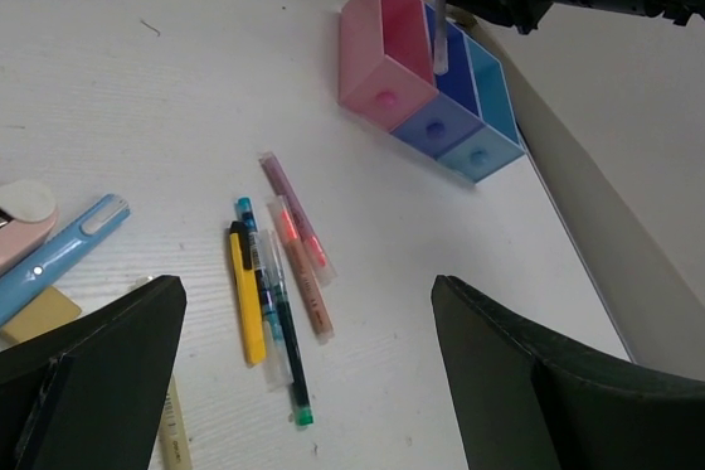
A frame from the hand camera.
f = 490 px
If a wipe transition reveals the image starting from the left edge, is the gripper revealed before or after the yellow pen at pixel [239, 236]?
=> After
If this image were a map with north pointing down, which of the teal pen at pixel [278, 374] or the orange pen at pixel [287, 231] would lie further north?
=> The teal pen
